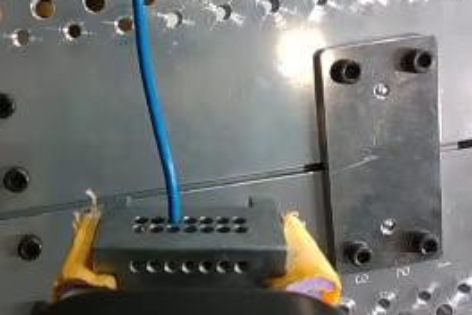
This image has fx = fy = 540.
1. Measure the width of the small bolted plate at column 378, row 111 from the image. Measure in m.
Around 0.050m across.
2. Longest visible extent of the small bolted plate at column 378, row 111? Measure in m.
Roughly 0.100m.
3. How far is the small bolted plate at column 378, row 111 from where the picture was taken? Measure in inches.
Roughly 9.0in from the viewpoint.
